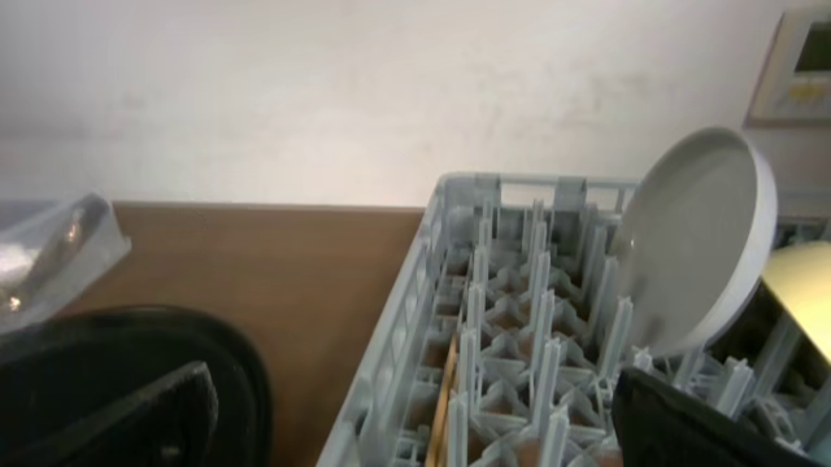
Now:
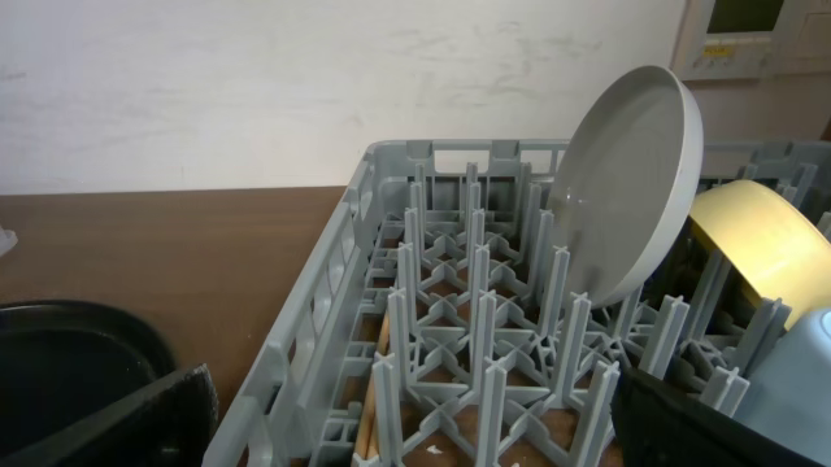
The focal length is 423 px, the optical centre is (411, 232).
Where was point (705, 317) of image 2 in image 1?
[772, 376]
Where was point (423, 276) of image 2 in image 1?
[487, 308]
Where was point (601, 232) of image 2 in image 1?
[666, 282]
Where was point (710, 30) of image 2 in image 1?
[799, 68]
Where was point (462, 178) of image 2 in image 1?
[527, 211]
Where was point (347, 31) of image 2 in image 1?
[423, 67]
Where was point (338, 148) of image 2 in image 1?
[408, 173]
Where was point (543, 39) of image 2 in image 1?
[615, 76]
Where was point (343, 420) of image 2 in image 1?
[412, 441]
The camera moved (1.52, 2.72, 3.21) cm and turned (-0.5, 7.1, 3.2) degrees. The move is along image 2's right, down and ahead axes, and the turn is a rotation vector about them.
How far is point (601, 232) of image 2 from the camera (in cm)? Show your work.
In image 1: (666, 282)
Lens distortion: small
Corrected for the turn = (666, 282) rotated by (0.5, -7.1, -3.2) degrees = (601, 263)
Disparity in y = 263 - 232 = 31 px
Pixels from centre = 263 - 232 = 31 px
Depth = (focal length * move down - pixels from centre * move ahead) / disparity = (423 * 2.72 - 31 * 3.21) / 31 = (1150.56 - 99.51) / 31 = 1051.05 / 31 = 33.9 cm
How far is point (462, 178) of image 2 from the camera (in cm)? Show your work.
In image 1: (527, 211)
Lens distortion: small
Corrected for the turn = (527, 211) rotated by (0.5, -7.1, -3.2) degrees = (471, 203)
Disparity in y = 203 - 178 = 25 px
Pixels from centre = 203 - 232 = -29 px
Depth = (focal length * move down - pixels from centre * move ahead) / disparity = (423 * 2.72 - (-29) * 3.21) / 25 = (1150.56 - (-93.09)) / 25 = 1243.65 / 25 = 49.7 cm
